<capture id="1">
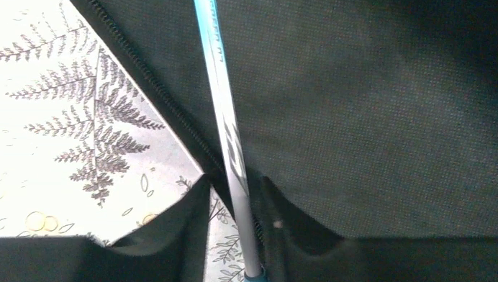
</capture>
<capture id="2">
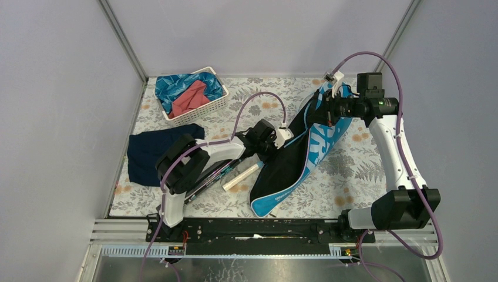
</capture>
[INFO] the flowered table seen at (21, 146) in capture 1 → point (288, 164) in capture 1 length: 13.4 cm
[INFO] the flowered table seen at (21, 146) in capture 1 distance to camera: 14.9 cm
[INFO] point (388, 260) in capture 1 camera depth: 3.3 cm
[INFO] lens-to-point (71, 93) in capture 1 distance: 14.7 cm
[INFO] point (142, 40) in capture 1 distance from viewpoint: 14.4 cm
